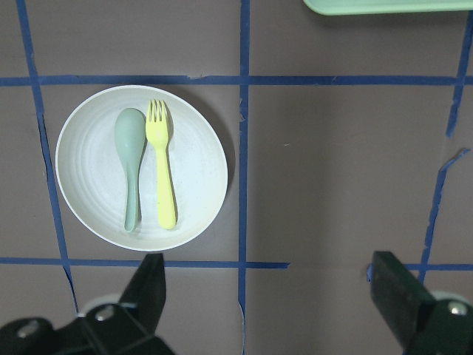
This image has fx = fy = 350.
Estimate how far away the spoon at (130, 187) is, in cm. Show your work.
Physical size ~ 15.0 cm
Edge pixels: (130, 108), (130, 231)
Apparent size = 231 - 108 = 123 px
Distance from the camera = focal length * physical size / apparent size = 350 * 15.0 / 123 = 42.7 cm
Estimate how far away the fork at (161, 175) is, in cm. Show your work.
Physical size ~ 15.6 cm
Edge pixels: (156, 99), (165, 228)
Apparent size = sqrt((165 - 156)**2 + (228 - 99)**2) = 129 px
Distance from the camera = focal length * physical size / apparent size = 350 * 15.6 / 129 = 42.3 cm
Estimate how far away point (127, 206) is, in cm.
42.5
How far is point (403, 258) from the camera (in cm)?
44.8
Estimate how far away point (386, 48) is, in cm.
37.1
